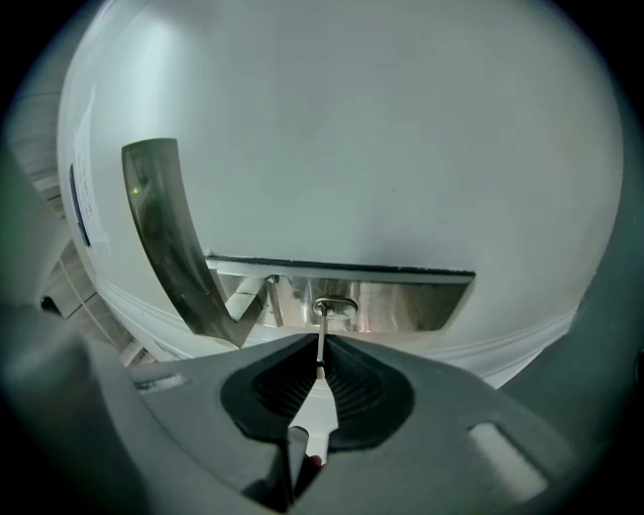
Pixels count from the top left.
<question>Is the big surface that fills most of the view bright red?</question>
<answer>No, it's white.</answer>
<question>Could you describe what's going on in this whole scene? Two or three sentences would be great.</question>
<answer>A gripper with dark, ridged fingertips holds a slim, light-coloured tool with a thin metal shaft. The tip of the shaft reaches an oval metal fitting in a shiny recess on a large white surface. A curved, shiny metal strip stands to the left of the recess, and the wide-angle lens darkens the corners.</answer>
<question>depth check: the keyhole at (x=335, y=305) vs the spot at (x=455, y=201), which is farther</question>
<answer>The keyhole at (x=335, y=305)</answer>
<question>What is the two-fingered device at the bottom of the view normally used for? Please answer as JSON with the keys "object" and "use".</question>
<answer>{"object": "gripper", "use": "grasping and holding things"}</answer>
